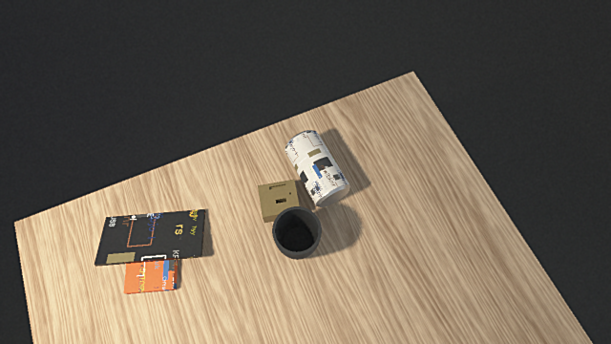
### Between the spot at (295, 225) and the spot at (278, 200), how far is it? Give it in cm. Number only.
5

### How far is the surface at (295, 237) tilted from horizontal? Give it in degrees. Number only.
0

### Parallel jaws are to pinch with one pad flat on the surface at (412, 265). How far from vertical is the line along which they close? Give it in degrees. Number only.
0

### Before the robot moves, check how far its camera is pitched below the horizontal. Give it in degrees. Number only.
68

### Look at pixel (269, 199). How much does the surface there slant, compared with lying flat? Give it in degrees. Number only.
0

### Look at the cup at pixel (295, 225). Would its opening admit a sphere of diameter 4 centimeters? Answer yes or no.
Yes

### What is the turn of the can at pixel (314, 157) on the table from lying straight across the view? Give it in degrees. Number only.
62

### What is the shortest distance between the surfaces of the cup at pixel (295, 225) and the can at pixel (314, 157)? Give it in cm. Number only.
3

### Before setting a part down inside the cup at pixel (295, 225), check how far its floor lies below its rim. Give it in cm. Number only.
8

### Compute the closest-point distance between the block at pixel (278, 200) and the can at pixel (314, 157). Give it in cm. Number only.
1

